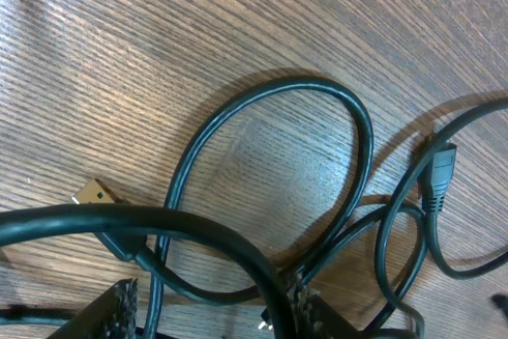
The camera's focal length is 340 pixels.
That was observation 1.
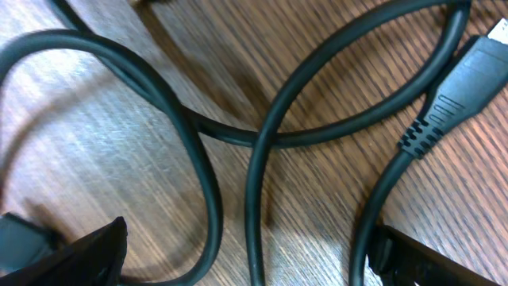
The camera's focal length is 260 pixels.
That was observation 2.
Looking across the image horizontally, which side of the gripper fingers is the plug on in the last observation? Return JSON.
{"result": "right"}

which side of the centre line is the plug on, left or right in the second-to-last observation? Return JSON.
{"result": "right"}

